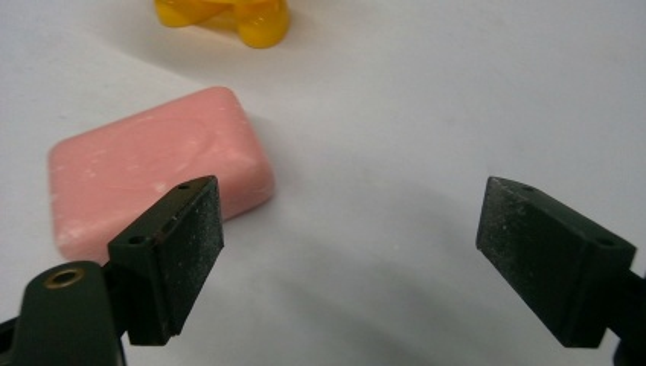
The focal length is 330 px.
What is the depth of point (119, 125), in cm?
13.0
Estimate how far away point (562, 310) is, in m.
0.068
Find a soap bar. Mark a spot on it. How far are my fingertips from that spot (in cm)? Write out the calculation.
Where the fingertips would meet: at (348, 202), depth ≈ 11.2 cm
Soap bar: at (186, 141), depth ≈ 12.5 cm
Forward = object depth − fingertip depth = 12.5 − 11.2 = 1.3 cm
Right of the fingertips ≈ -6.0 cm
Down from the fingertips ≈ -2.2 cm
Straight-line distance = √(forward² + right² + down²) = √(1.3² + (-6.0)² + (-2.2)²) = 6.5 cm
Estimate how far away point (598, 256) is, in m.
0.062
